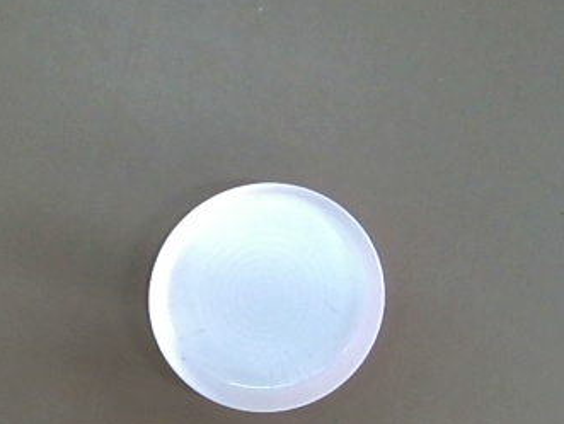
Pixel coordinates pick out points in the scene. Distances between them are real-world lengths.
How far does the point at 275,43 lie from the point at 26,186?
22.1cm

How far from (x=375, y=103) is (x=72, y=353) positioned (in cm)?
31.3

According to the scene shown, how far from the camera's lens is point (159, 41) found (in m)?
0.505

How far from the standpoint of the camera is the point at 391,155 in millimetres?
539

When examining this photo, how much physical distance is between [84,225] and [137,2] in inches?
6.82

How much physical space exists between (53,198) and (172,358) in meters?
0.159

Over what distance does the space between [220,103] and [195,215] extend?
0.290 feet

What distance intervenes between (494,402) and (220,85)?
13.71 inches

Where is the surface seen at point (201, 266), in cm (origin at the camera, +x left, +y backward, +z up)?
(6.5, -52.3, -4.4)

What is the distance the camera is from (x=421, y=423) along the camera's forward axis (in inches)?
22.23

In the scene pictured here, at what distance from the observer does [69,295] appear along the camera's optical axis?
0.513m

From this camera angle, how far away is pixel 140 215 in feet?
1.691

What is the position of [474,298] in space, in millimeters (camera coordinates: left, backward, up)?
(-155, -560, -72)

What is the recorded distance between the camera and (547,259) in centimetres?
56.5

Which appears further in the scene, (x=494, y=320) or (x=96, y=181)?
(x=494, y=320)

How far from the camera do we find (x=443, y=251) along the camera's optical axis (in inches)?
21.74

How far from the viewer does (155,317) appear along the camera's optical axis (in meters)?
0.508

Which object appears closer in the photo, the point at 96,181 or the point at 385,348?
the point at 96,181

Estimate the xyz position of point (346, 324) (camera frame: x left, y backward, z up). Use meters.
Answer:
(-0.051, -0.544, -0.092)

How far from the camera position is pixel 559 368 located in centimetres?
57.7
